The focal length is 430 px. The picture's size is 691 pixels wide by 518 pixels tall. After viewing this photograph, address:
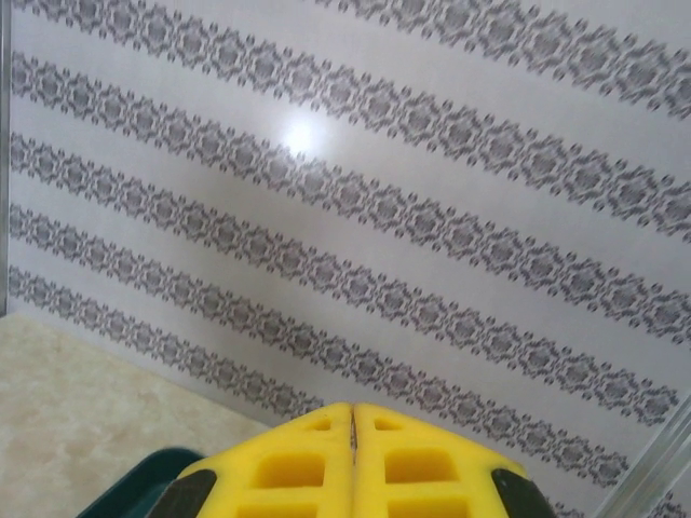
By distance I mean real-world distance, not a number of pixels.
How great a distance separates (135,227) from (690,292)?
865 millimetres

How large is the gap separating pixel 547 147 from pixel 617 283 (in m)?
0.214

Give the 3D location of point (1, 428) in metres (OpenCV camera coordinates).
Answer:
(-0.523, 0.252, 0.640)

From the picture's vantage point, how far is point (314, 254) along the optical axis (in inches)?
27.08

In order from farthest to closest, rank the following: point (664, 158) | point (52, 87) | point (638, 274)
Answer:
point (52, 87) → point (638, 274) → point (664, 158)

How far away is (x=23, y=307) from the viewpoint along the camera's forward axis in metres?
0.865

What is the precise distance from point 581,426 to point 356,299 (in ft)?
1.333

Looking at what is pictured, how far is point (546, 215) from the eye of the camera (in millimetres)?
587

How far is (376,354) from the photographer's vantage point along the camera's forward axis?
28.10 inches

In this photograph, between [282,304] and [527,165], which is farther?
[282,304]

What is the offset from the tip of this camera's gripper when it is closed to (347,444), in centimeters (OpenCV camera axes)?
(0.0, -0.5, -2.2)

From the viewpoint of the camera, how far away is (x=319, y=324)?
0.723 m

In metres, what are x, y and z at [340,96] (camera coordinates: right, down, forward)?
(-0.007, -0.239, 0.607)

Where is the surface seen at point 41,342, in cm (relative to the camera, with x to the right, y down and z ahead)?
(-59.3, 15.4, 82.0)

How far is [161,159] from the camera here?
2.295 ft

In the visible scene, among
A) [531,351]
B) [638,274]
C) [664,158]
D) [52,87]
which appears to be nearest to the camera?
[664,158]

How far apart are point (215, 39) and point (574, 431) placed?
817 millimetres

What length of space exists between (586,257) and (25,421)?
88.3 centimetres

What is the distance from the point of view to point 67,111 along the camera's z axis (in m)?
0.710

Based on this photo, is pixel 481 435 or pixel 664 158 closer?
pixel 664 158

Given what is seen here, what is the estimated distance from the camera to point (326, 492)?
0.191 ft

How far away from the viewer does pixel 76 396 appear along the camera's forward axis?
0.734m

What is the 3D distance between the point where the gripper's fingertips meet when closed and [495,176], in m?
0.559

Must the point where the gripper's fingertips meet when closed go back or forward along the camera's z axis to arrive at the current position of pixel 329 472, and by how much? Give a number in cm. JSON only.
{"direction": "back", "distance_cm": 2.9}

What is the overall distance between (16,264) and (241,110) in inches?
22.91

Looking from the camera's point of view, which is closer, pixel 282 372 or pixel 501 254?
pixel 501 254

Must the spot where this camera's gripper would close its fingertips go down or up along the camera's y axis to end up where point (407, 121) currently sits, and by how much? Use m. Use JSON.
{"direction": "up", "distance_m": 0.235}
